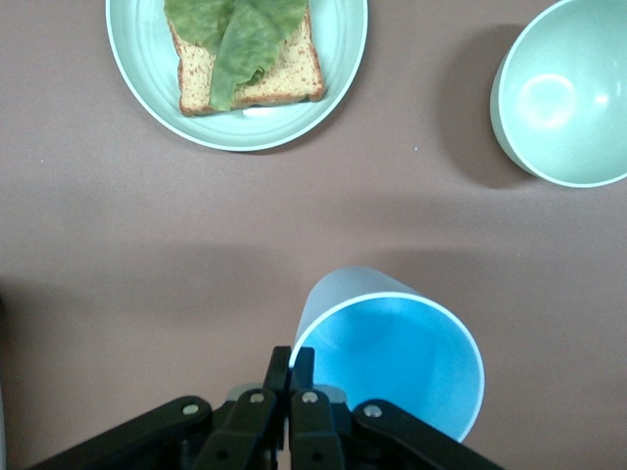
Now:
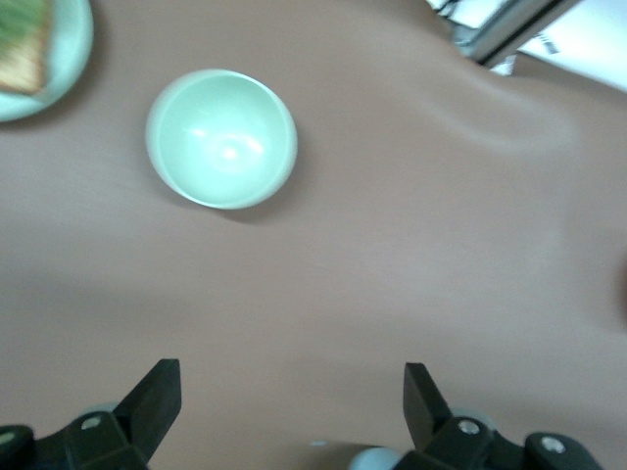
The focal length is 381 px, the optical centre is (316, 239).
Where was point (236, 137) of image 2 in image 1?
[556, 84]
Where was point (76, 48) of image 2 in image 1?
[345, 20]
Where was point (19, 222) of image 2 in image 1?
[324, 250]
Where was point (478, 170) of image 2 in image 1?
out of view
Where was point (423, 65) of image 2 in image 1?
out of view
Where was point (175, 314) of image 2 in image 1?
[510, 312]
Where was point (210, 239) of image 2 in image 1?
[536, 220]
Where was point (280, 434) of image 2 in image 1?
out of view
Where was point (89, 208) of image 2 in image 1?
[394, 215]
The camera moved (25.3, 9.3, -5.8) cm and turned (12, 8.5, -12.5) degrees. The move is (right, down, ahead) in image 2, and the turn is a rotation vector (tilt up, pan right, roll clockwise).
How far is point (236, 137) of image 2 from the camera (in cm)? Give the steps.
Same point in image 1: (556, 84)
Lens distortion: small
Corrected for the turn = (556, 84) rotated by (-12, -8.5, 12.5) degrees = (491, 221)
Disparity in x = 491 - 236 = 255 px
Pixels from centre = 491 - 316 = 175 px
Depth = (focal length * move right - pixels from centre * move ahead) / disparity = (381 * 25.3 - 175 * (-5.8)) / 255 = (9639.3 - (-1015)) / 255 = 10654.3 / 255 = 41.8 cm
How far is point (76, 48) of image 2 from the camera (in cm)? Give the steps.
Same point in image 1: (345, 20)
Lens distortion: small
Corrected for the turn = (345, 20) rotated by (-12, -8.5, 12.5) degrees = (323, 121)
Disparity in x = 323 - 76 = 247 px
Pixels from centre = 323 - 316 = 7 px
Depth = (focal length * move right - pixels from centre * move ahead) / disparity = (381 * 25.3 - 7 * (-5.8)) / 247 = (9639.3 - (-40.6)) / 247 = 9679.9 / 247 = 39.2 cm
